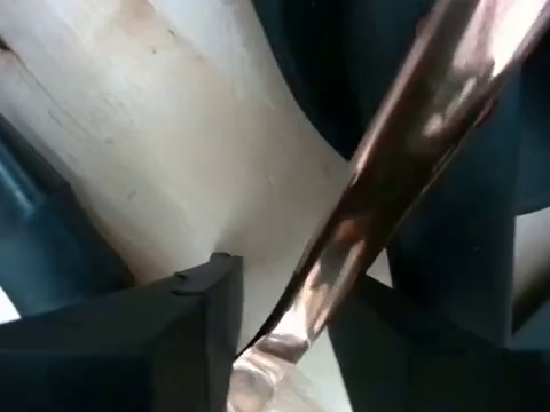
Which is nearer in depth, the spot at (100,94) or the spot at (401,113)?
the spot at (401,113)
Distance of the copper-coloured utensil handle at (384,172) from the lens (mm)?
67 mm
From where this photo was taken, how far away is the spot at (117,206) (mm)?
97 mm
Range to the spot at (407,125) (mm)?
62 mm
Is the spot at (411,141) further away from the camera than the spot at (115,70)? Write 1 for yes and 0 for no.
0
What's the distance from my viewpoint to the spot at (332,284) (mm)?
80 mm
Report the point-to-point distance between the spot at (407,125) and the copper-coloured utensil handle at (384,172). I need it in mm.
9 mm
